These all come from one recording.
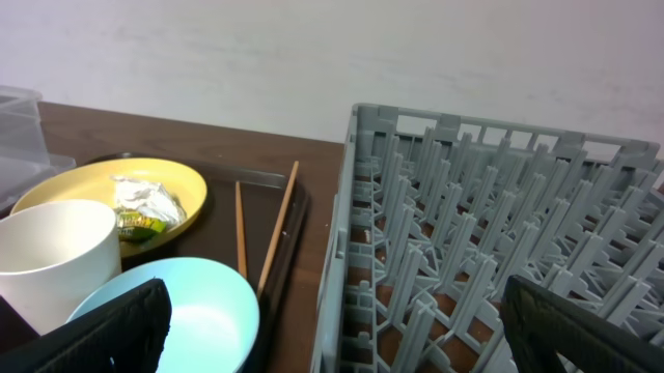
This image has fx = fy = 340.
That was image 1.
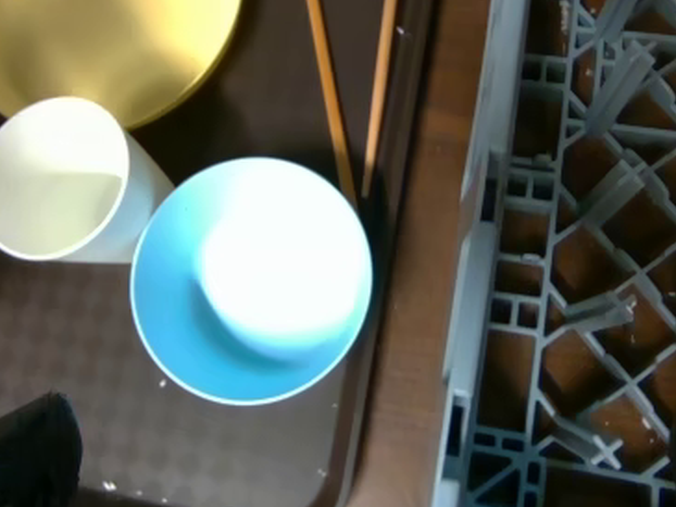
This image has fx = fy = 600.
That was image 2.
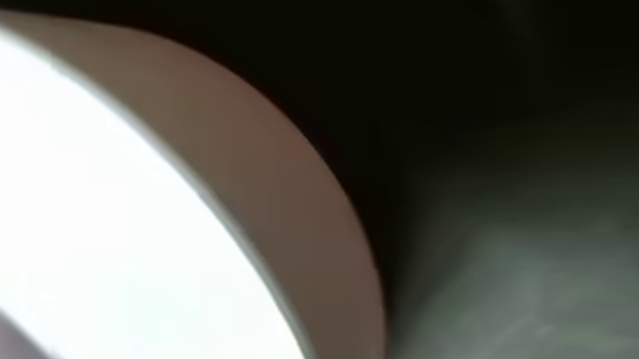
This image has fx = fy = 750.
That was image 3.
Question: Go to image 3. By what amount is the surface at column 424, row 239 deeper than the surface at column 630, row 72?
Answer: 20mm

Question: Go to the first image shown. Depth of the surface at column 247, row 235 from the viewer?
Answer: 366mm

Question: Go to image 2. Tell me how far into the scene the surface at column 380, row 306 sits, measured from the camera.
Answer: 327mm

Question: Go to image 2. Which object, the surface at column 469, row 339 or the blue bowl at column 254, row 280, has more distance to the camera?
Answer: the blue bowl at column 254, row 280

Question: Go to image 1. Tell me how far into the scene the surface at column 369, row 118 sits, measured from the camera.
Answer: 514mm

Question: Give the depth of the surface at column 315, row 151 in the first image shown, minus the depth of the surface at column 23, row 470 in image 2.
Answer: 493mm

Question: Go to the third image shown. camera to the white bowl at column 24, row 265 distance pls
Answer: 149mm

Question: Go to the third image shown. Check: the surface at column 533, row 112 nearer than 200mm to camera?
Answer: yes

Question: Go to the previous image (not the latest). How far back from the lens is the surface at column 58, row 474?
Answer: 93mm

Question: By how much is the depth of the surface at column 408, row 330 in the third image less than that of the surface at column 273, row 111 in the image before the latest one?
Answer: 218mm

